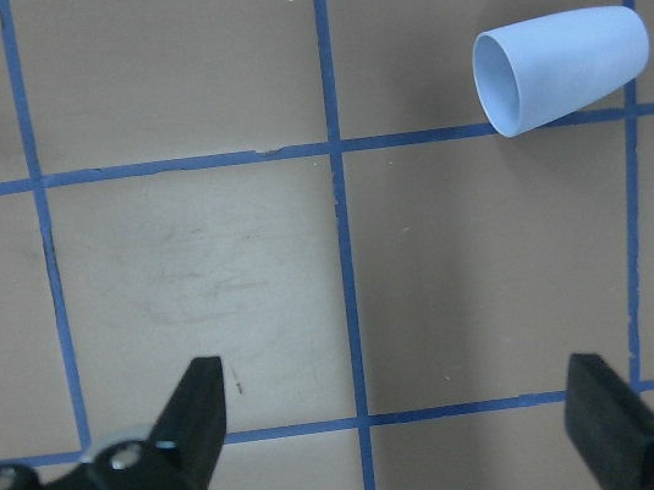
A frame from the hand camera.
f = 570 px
### Depth of the point at (138, 474) from the viewer?
(A) 15 cm (B) 4 cm (C) 6 cm (D) 10 cm
D

### i need the depth for the point at (135, 367)
(A) 26 cm (B) 49 cm (C) 93 cm
B

### Estimate how far from the lens the point at (466, 160) is.
(A) 22 cm (B) 46 cm
B

### The point at (160, 56) is how far from the camera?
(A) 44 cm (B) 106 cm (C) 69 cm (D) 163 cm
A

### Measure the straight-line distance from the point at (135, 367) to the point at (199, 241).
(A) 6 cm (B) 12 cm
B

### what is distance of the point at (384, 188) to the camera
(A) 110 cm (B) 46 cm (C) 71 cm
B

### Give the depth of the point at (199, 241) relative to the camera.
(A) 92 cm (B) 47 cm
B

